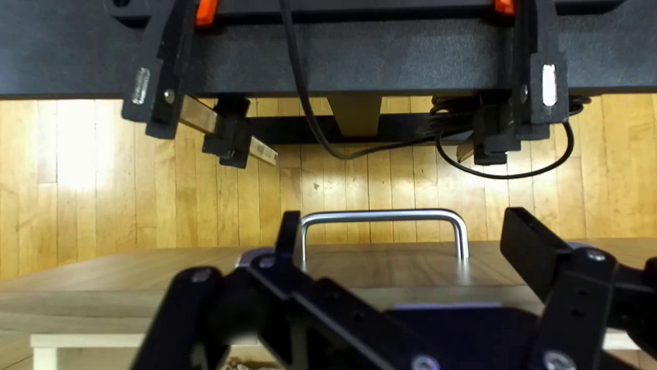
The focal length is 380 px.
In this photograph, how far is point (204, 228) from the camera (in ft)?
3.449

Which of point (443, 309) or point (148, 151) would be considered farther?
point (148, 151)

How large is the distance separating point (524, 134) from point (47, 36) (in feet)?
0.973

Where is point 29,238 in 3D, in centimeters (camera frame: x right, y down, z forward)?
(-86.2, 15.2, 107.8)

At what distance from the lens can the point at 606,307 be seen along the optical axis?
0.088 meters

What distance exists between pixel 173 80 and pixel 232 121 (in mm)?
86

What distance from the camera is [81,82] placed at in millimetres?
240

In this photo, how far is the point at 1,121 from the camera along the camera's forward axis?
3.591 ft

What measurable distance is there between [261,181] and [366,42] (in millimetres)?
860

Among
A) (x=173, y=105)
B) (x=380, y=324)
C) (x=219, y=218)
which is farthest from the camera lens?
(x=219, y=218)

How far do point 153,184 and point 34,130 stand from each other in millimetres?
387

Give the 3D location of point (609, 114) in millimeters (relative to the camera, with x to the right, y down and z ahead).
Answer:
(723, -184, 980)

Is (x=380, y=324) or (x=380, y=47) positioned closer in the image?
(x=380, y=324)

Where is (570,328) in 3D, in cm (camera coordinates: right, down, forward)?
(5.1, 3.0, 8.0)

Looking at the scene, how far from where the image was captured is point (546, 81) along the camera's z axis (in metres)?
0.166

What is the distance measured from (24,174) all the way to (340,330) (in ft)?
4.387

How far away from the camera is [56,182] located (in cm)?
107.9

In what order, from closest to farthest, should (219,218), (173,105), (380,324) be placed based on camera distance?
(380,324)
(173,105)
(219,218)

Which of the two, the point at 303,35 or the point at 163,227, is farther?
the point at 163,227

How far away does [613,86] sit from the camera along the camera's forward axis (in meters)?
0.203

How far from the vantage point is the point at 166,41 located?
19.2 centimetres

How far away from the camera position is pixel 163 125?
203mm

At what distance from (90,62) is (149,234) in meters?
0.918
